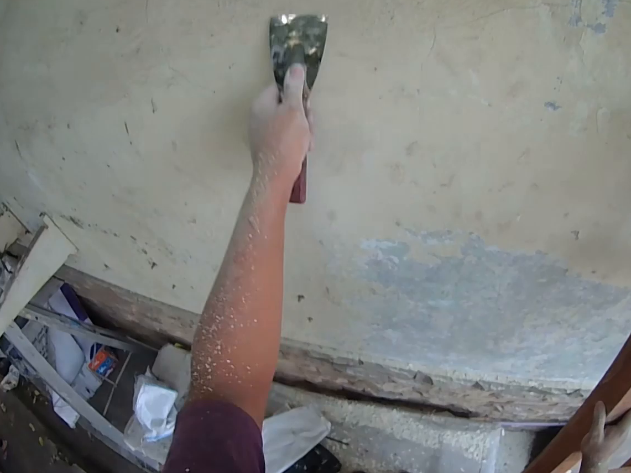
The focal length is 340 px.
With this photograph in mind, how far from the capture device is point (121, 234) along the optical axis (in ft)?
2.843

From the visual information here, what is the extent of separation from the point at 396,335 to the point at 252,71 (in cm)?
72.6

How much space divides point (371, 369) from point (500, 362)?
44.5 centimetres

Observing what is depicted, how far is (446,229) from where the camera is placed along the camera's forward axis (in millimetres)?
472

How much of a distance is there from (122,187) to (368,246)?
0.533m

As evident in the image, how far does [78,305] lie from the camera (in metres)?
1.988

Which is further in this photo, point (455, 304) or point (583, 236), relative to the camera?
point (455, 304)

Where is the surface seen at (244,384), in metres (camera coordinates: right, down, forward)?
(-0.069, 0.136, 0.291)

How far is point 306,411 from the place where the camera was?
126.0 centimetres

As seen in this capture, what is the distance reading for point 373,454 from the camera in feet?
3.905

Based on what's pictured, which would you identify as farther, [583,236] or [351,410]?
[351,410]

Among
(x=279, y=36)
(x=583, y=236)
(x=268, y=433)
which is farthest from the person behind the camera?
(x=268, y=433)

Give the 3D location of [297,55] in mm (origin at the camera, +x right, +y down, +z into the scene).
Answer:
(-22, -181, 307)

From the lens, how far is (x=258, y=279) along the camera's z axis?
0.992 feet

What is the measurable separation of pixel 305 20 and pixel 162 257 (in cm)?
77.7

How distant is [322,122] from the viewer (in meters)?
0.390

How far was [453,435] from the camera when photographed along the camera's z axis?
1150mm

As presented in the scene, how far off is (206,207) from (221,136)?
0.197 metres

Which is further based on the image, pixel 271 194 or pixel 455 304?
pixel 455 304

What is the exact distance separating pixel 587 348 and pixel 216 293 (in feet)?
2.918

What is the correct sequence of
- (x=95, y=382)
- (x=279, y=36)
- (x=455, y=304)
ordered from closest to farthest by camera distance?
1. (x=279, y=36)
2. (x=455, y=304)
3. (x=95, y=382)

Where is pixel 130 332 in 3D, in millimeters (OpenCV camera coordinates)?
(-1515, 738, 2372)

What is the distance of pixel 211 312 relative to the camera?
0.297 meters
